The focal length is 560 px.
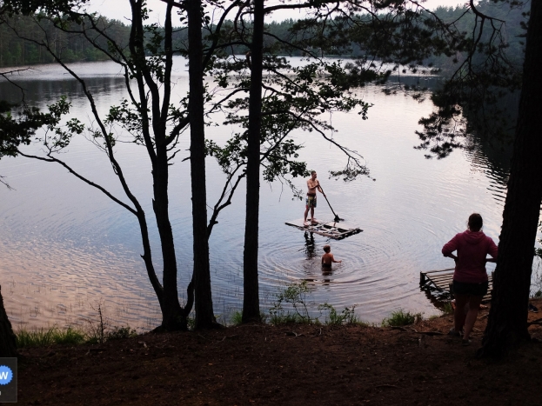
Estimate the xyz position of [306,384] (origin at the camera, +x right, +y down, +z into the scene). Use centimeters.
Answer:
(36, 182, 558)

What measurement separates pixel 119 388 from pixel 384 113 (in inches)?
1655

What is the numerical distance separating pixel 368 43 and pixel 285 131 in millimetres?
2710

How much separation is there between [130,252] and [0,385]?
1186cm

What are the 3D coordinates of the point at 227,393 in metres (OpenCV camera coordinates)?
(-0.42, 1.85, 5.40)

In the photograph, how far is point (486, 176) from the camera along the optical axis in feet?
89.9

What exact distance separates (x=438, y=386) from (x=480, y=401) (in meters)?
0.47

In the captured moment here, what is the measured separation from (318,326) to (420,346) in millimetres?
2446

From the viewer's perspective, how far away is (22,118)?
10.9 metres

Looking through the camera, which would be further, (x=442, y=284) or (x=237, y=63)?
(x=442, y=284)

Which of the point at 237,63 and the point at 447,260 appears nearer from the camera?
the point at 237,63

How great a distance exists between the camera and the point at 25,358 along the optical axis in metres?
6.11

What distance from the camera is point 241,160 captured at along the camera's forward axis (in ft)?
38.2

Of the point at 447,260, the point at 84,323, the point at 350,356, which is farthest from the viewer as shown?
the point at 447,260

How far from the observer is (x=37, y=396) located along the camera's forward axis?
5241 millimetres

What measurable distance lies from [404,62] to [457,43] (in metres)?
1.03

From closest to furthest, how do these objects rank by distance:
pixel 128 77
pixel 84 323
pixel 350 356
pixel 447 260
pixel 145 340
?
pixel 350 356 → pixel 145 340 → pixel 128 77 → pixel 84 323 → pixel 447 260

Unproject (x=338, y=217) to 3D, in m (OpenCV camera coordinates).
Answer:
(2.49, 0.54, 20.48)

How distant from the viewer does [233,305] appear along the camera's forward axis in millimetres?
13683

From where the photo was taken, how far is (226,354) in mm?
6817

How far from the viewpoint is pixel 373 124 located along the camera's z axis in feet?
131

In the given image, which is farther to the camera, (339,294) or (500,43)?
(339,294)

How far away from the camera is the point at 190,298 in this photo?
10432 millimetres
